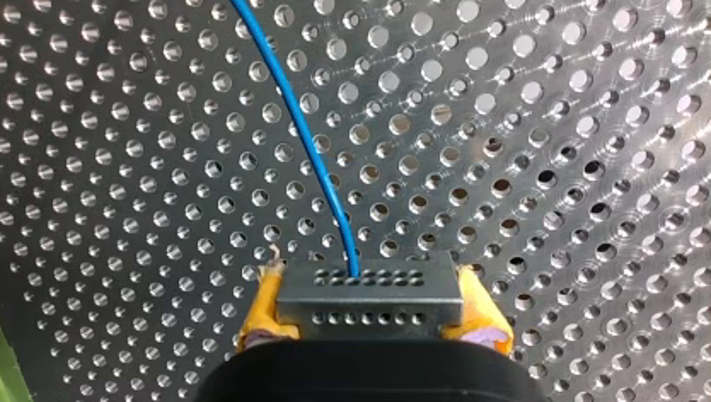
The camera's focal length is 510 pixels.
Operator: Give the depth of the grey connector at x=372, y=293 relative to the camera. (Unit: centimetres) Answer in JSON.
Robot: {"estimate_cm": 11.1}
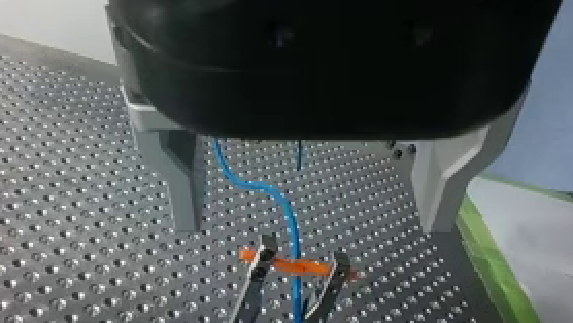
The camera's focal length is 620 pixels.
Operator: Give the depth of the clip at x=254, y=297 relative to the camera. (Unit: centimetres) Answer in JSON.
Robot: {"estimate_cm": 19.7}
